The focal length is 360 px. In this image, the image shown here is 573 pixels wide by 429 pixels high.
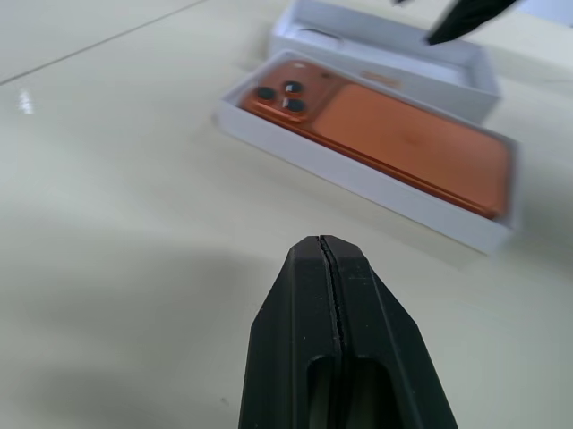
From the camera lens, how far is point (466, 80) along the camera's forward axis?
326 millimetres

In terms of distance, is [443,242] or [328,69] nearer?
[443,242]

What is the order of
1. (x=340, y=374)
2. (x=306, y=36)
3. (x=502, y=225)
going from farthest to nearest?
(x=306, y=36) > (x=502, y=225) > (x=340, y=374)

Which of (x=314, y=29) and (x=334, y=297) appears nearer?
(x=334, y=297)

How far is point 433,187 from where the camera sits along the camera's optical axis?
0.183m

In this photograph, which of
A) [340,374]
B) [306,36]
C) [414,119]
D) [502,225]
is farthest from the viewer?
[306,36]

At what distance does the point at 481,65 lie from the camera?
324 millimetres

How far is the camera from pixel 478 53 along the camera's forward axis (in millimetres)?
338

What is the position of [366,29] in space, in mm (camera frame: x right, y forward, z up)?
(78, 341, 182)

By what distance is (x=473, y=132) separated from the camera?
226 mm

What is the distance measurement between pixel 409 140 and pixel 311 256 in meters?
0.156

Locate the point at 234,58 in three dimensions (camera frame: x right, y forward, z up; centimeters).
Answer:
(-4.2, 28.1, 12.7)

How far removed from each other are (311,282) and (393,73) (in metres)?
0.250

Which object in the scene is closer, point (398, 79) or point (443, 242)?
point (443, 242)

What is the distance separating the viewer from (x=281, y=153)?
0.208 m

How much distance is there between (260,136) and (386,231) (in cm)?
9.0

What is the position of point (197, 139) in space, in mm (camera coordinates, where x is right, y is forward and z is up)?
(-54, 212, 46)

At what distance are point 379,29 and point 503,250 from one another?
249mm

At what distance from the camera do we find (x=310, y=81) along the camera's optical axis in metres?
0.228

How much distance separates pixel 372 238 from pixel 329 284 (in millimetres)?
121

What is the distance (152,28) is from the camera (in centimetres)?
29.4

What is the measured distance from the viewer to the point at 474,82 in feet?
1.047

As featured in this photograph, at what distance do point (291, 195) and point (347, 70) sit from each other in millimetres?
136
